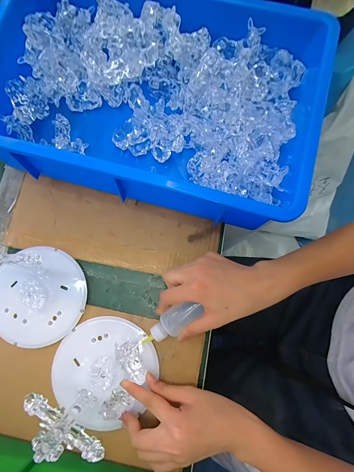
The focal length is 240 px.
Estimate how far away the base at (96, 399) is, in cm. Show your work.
Edges: (129, 320), (36, 463)
Real size ≈ 17.5 cm
Size in the image = √((129 - 36)² + (463 - 320)²) = 171 px
Distance from the camera = focal length · real size / size in the image = 240 · 17.5 / 171 = 24.6 cm
